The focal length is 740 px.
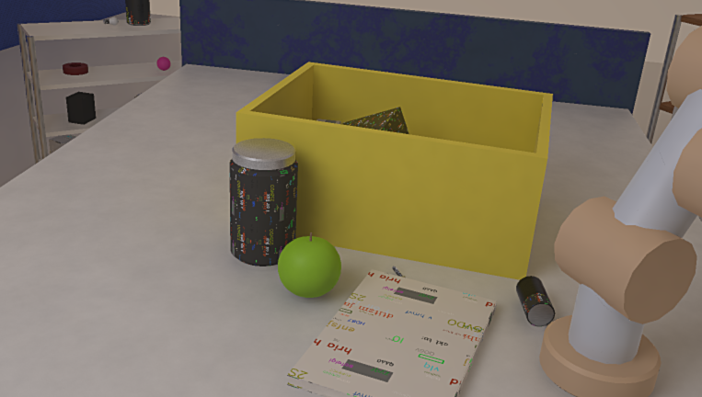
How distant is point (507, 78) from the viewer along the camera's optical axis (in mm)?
1713

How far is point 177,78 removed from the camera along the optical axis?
1698 millimetres

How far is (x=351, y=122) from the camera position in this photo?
1.119m

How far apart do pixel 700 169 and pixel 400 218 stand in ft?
1.363

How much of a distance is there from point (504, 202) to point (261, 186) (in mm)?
300

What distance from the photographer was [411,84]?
118.1 cm

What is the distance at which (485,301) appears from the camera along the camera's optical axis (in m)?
0.870

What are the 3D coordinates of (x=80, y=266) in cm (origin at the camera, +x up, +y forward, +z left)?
(-8.4, 91.6, 33.5)

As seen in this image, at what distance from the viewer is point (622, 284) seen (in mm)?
667

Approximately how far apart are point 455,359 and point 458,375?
0.026m

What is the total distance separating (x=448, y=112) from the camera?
1.183 m

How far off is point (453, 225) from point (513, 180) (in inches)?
3.92

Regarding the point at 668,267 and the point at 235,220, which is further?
the point at 235,220

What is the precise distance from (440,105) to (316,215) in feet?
1.051

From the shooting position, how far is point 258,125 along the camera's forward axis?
961 millimetres

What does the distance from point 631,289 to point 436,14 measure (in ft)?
3.714

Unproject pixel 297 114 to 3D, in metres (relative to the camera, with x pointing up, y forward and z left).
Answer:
(0.134, 1.172, 0.085)

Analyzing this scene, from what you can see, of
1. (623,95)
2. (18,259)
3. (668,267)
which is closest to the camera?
(668,267)

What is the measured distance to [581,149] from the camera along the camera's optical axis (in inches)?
56.05

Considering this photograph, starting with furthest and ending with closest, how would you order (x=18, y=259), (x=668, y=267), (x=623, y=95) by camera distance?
(x=623, y=95)
(x=18, y=259)
(x=668, y=267)

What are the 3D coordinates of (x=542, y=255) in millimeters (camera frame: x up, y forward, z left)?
(-79, 1012, -265)
